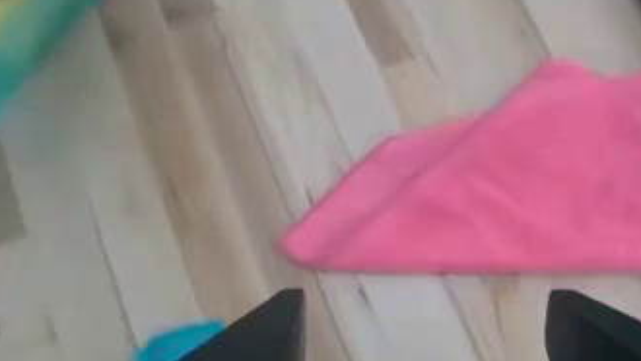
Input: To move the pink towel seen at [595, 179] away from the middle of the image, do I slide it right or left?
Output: right
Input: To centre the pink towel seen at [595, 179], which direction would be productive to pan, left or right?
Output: right
